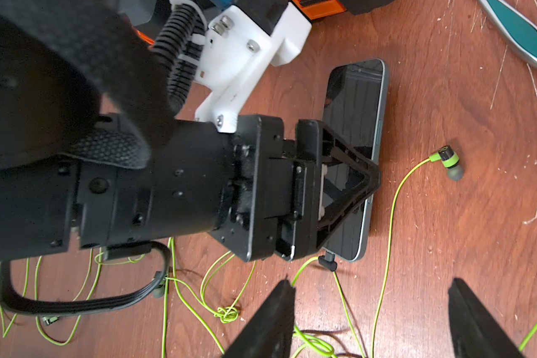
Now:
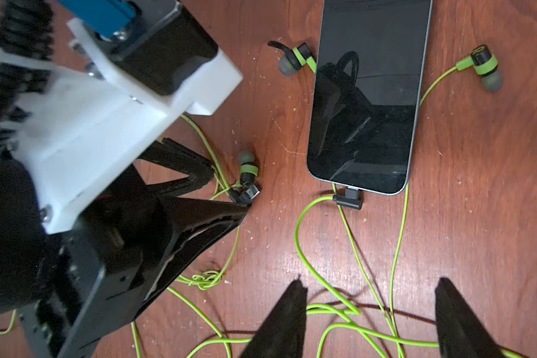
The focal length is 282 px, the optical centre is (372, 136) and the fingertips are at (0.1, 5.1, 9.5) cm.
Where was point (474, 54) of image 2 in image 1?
[441, 152]
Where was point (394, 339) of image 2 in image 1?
out of view
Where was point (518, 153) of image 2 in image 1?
[476, 232]
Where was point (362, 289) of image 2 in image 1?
[349, 338]
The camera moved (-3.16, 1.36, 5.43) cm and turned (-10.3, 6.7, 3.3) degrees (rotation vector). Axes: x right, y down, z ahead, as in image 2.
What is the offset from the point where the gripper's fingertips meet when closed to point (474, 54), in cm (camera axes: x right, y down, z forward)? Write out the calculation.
Same point in image 1: (441, 152)
Lens distortion: small
Corrected for the turn = (441, 152) rotated by (10.3, -6.7, -3.3) degrees = (407, 98)
Parallax in x = 407 - 474 = -67 px
Pixels from centre = 407 - 372 = 35 px
Depth = (focal length * move right - pixels from centre * move ahead) / parallax = (282 * (-3.16) - 35 * 5.43) / (-67) = (-891.12 - 190.05) / (-67) = -1081.17 / (-67) = 16.1 cm
Right of the camera: about 5.9 cm
Down from the camera: about -4.3 cm
From the fingertips = (right, down, depth) - fingertips = (5.9, -4.3, 16.1) - (0.1, 5.1, 9.5) = (5.8, -9.4, 6.6) cm
Is that point where the fingertips would close? no
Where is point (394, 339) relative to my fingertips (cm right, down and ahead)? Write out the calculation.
Same point in image 1: out of view, so can't triangulate
Depth: about 16.5 cm
Right of the camera: about 1.3 cm
Down from the camera: about 11.1 cm
From the fingertips = (right, down, depth) - fingertips = (1.3, 11.1, 16.5) - (0.1, 5.1, 9.5) = (1.2, 6.0, 7.0) cm
Is that point where the fingertips would close? no
